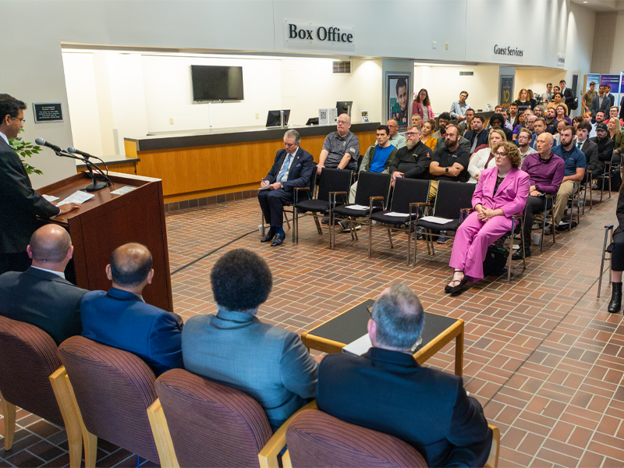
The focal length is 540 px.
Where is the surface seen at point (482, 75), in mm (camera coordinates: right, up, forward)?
(5405, 5033, 17135)

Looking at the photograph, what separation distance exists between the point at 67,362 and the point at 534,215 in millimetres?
5507

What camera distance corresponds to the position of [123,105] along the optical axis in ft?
29.7

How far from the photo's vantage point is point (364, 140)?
11.4 metres

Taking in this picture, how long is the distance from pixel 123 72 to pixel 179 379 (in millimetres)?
8212

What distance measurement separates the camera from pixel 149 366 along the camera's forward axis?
228cm

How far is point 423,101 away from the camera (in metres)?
11.6

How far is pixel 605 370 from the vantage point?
359cm

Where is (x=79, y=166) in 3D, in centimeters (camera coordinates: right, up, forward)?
(-305, 89, 719)

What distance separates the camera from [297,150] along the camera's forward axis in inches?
275

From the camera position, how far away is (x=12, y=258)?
145 inches

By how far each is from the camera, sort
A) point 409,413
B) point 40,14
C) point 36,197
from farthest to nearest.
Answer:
1. point 40,14
2. point 36,197
3. point 409,413

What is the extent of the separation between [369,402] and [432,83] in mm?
15727

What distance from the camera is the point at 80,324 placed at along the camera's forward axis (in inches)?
101

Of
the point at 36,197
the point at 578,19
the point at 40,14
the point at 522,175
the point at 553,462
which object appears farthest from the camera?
the point at 578,19

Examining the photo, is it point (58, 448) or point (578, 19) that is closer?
point (58, 448)

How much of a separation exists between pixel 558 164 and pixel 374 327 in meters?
5.30

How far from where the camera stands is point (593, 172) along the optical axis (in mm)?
8532

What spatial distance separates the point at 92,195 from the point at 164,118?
7.10 meters

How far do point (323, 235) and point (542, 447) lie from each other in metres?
4.64

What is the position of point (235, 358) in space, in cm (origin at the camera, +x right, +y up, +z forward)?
(-27, -44, 195)

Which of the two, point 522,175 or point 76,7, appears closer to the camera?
point 522,175
